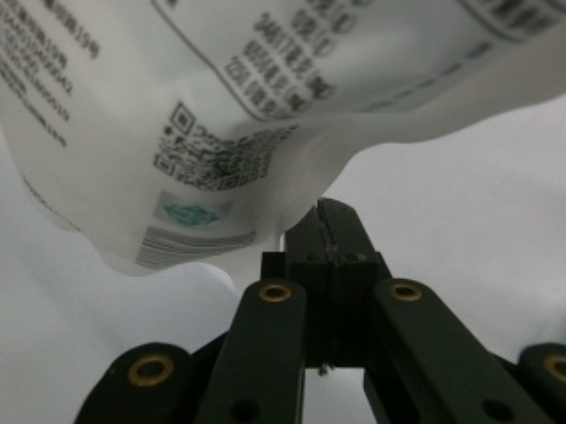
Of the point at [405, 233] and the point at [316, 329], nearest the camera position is the point at [316, 329].
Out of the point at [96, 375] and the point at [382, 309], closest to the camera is the point at [382, 309].
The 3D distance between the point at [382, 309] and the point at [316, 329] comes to 1.9 cm.
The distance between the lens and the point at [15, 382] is 14.4 cm.
